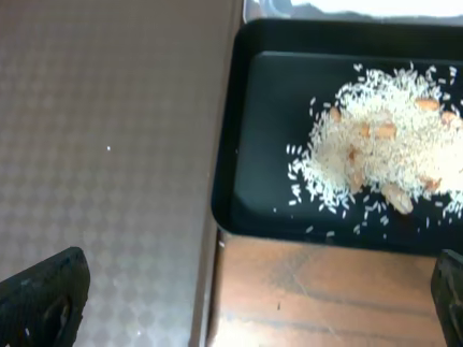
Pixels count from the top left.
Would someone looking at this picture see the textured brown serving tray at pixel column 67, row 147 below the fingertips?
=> No.
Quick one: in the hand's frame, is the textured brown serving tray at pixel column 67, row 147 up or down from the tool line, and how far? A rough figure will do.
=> 0.06 m down.
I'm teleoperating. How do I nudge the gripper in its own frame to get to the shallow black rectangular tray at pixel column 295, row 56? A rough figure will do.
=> 0.04 m right, 0.02 m up, 0.27 m forward.
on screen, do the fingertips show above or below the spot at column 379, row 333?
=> Above.
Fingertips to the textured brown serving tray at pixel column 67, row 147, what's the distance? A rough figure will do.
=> Around 0.30 m.
